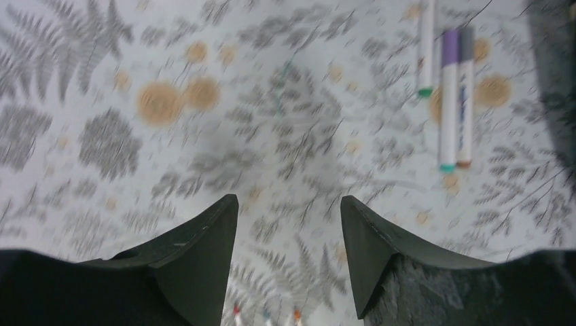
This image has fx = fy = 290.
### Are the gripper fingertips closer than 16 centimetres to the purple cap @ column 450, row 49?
Nope

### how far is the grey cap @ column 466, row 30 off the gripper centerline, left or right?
15.4 centimetres right

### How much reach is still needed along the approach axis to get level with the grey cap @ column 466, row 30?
17.1 centimetres

